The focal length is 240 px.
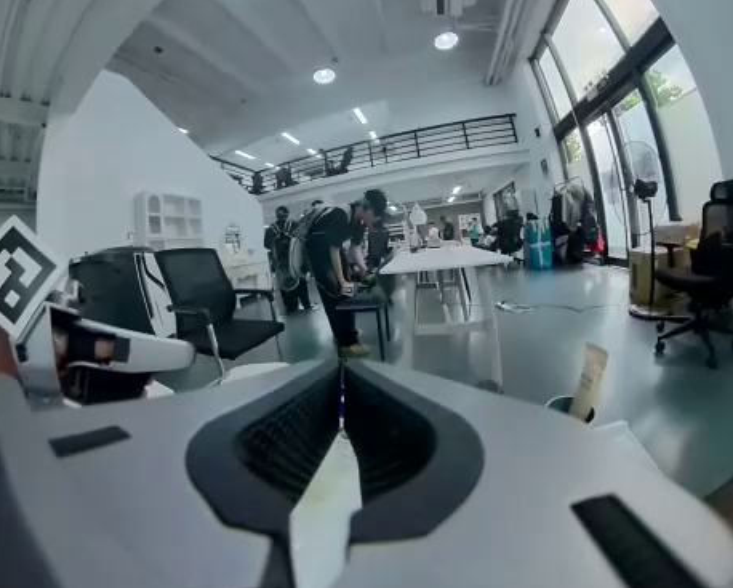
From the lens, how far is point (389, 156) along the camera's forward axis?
18.148 ft

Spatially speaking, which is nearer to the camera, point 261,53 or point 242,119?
point 261,53

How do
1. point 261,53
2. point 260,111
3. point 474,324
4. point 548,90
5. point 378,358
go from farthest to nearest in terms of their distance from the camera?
point 260,111 > point 261,53 > point 548,90 > point 378,358 > point 474,324

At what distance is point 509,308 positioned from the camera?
2.341m

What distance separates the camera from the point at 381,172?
17.753ft

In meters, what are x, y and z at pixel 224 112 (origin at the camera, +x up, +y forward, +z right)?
(5.437, 5.378, -4.399)

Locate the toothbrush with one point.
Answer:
(588,380)

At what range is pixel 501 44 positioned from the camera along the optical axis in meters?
2.892

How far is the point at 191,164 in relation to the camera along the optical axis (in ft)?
9.512

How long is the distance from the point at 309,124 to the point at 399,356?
22.689 ft

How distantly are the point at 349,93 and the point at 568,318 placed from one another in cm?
654.5

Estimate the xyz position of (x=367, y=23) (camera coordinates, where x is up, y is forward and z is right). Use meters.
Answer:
(5.646, 3.165, 0.138)

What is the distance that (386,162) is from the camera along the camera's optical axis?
5.680 m

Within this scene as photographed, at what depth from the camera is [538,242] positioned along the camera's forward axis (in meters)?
3.629

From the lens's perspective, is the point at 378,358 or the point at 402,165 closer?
the point at 378,358

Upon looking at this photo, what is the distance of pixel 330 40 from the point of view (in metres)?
3.584

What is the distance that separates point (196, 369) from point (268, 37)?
6.447m

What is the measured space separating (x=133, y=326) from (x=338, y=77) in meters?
6.669
